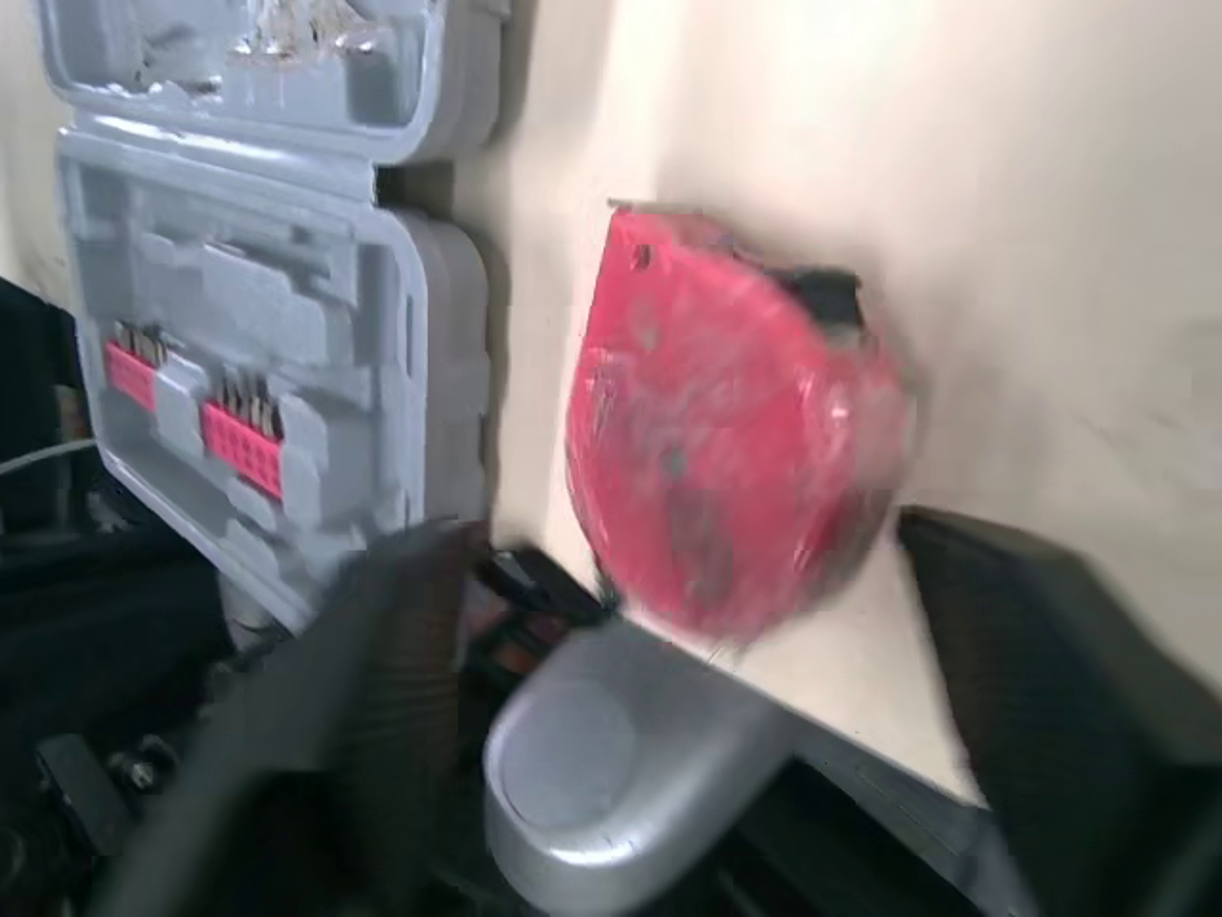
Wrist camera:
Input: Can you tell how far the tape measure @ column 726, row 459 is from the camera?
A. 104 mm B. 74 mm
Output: A. 104 mm
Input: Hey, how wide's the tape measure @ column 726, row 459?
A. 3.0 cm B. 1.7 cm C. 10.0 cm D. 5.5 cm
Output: D. 5.5 cm
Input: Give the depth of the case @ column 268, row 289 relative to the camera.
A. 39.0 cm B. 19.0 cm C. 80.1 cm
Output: B. 19.0 cm
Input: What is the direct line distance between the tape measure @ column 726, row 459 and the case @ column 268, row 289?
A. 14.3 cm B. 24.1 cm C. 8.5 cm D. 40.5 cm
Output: A. 14.3 cm
